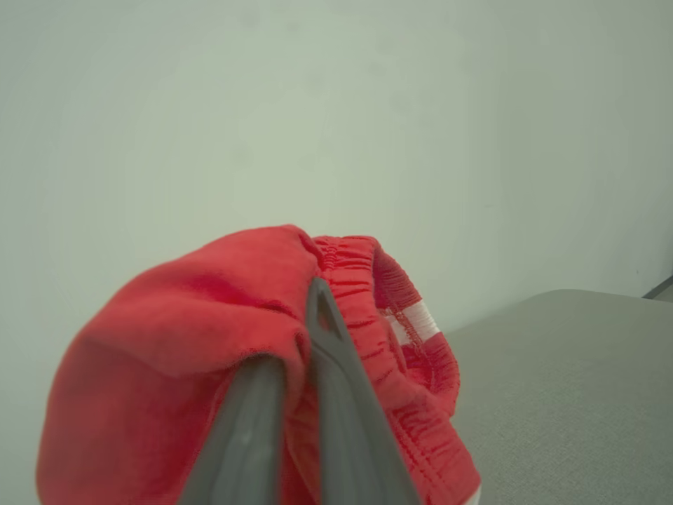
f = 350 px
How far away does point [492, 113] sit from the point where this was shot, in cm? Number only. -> 67.4
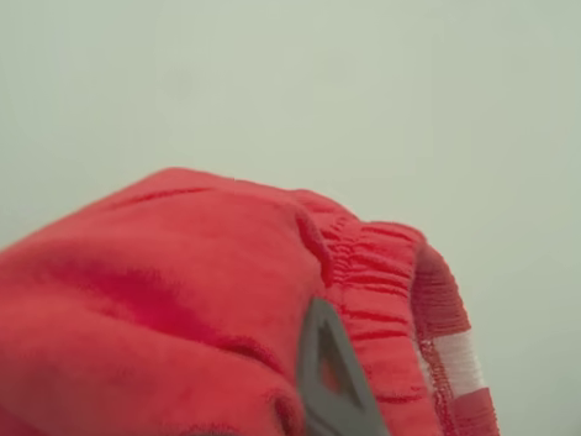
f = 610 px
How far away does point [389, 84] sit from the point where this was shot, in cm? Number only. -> 54.5
